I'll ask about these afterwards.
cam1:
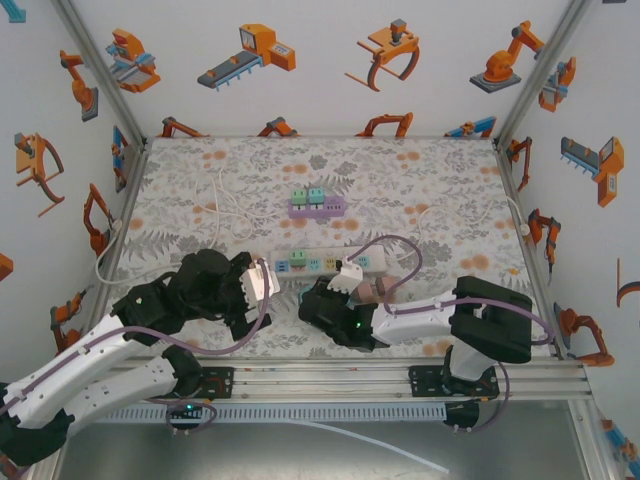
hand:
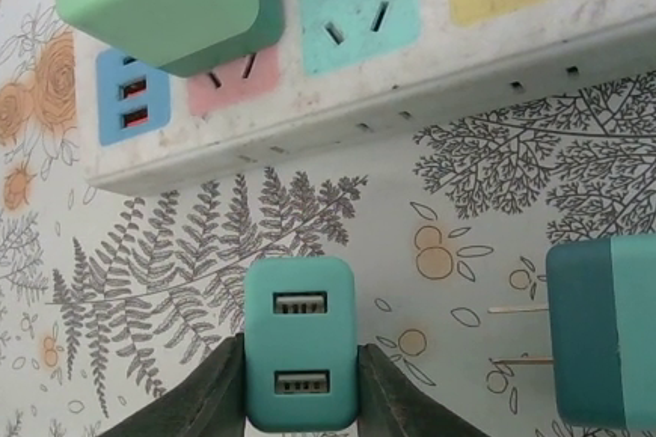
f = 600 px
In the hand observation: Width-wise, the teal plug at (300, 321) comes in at 2.5 cm.
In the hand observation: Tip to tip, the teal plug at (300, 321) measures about 4.0 cm.
